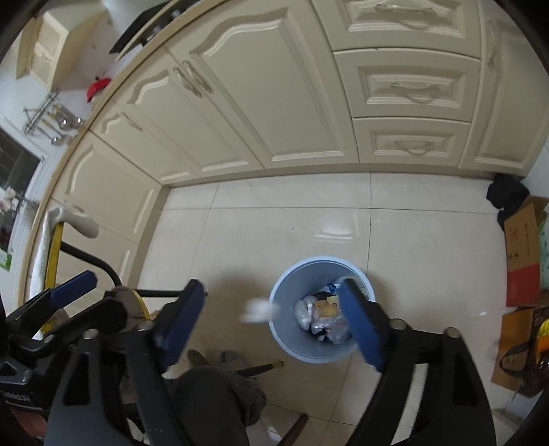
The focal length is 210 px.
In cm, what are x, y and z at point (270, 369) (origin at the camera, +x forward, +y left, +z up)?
(58.0, -0.4, -47.8)

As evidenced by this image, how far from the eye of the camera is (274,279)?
796 millimetres

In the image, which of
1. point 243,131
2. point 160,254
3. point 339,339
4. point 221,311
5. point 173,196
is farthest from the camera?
point 173,196

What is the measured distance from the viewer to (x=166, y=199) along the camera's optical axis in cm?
135.0

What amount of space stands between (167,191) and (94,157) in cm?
59.0

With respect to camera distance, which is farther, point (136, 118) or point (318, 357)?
point (136, 118)

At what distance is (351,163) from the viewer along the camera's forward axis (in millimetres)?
769

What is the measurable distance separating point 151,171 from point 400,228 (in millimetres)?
1352

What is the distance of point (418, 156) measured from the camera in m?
0.591

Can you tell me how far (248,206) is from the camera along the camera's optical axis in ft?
3.277

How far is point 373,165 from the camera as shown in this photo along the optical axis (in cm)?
73.6

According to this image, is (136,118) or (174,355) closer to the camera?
(174,355)

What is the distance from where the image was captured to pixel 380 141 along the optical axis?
60.3cm

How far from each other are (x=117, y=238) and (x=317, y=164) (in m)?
1.178

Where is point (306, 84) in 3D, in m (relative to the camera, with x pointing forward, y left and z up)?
(0.483, -0.103, 0.386)

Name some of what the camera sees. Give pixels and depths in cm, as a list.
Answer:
- white wad [259,309]: 76.9 cm

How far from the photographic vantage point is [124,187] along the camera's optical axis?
105.5 cm

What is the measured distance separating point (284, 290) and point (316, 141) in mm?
510
